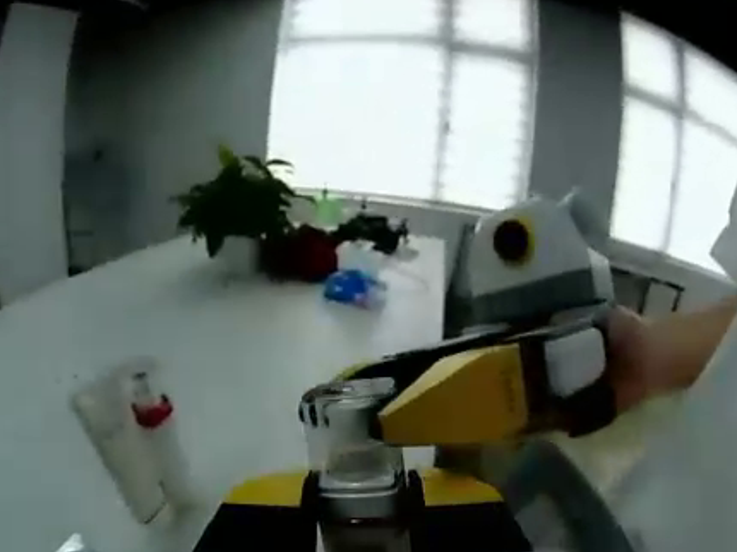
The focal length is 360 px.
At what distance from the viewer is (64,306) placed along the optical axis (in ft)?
2.321

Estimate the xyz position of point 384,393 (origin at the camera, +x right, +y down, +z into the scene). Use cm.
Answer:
(0.5, 3.4, 10.2)

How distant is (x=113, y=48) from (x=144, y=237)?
6.072ft

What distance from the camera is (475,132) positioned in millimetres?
2099

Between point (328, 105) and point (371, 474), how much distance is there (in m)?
2.416

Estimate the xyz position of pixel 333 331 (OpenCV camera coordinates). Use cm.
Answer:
(-7.2, 11.4, 73.9)

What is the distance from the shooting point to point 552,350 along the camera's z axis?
11.4cm

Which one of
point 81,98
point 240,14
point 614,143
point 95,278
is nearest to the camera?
point 95,278

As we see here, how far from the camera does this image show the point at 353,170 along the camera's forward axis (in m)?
2.291

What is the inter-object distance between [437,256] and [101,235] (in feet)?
9.561

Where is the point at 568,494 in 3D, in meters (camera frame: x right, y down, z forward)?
(0.150, 0.154, 0.200)

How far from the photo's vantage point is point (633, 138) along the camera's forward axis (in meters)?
1.816

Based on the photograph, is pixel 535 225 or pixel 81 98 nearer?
pixel 535 225

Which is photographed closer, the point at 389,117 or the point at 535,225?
the point at 535,225

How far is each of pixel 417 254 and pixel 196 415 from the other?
45.66 inches

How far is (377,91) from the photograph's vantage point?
6.956 ft

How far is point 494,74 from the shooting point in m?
1.958

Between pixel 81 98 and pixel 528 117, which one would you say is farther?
pixel 81 98

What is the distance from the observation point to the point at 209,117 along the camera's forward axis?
2.268 m

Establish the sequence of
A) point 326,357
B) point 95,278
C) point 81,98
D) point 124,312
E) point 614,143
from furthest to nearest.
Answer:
point 81,98 > point 614,143 > point 95,278 > point 124,312 > point 326,357

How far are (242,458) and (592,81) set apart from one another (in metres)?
2.621

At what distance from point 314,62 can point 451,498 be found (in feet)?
8.375

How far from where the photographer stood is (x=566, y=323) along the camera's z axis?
0.140 m
